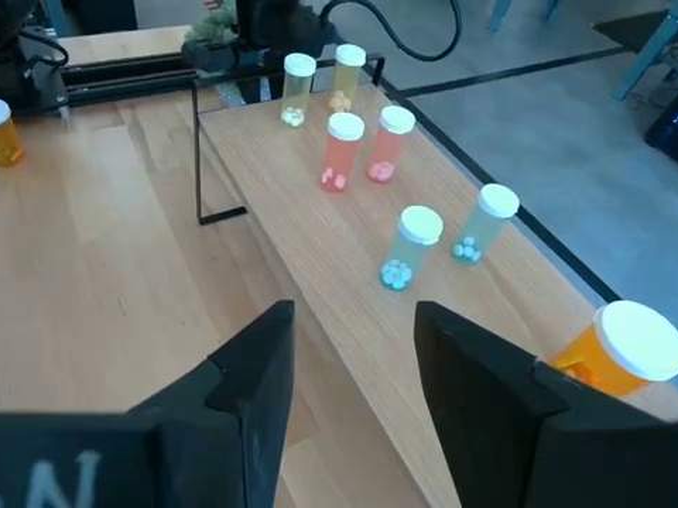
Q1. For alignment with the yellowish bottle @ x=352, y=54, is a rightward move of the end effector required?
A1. Yes

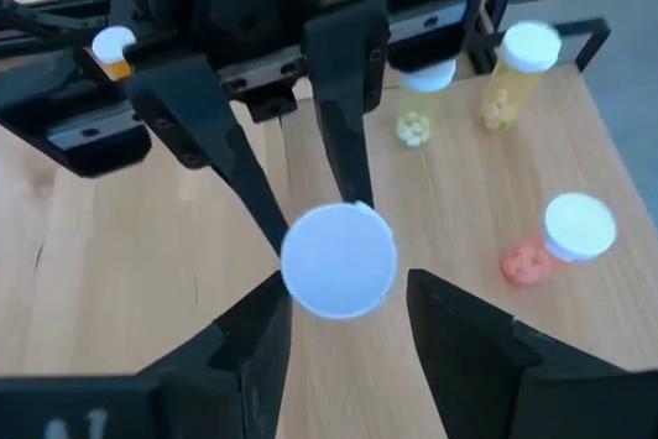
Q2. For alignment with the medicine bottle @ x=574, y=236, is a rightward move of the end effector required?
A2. Yes

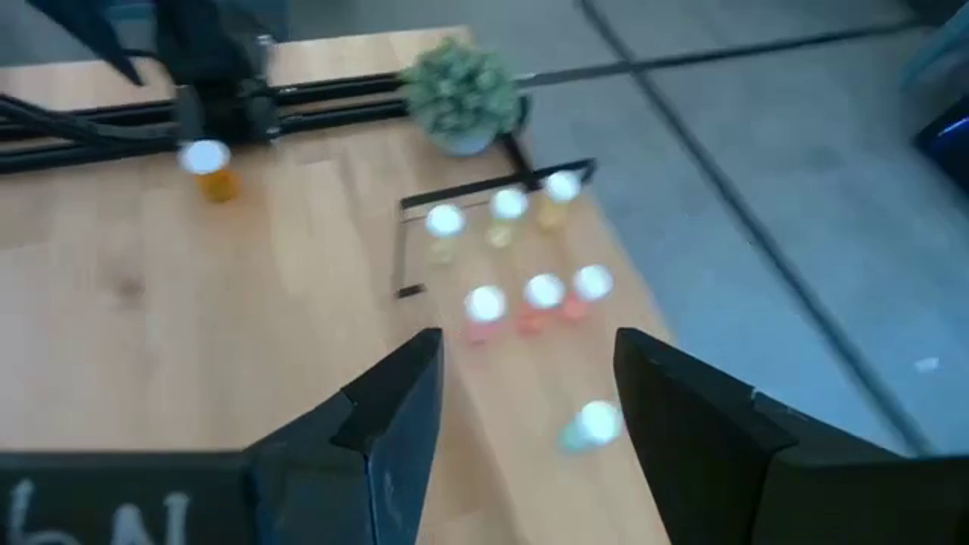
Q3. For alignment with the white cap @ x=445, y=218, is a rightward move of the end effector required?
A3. No

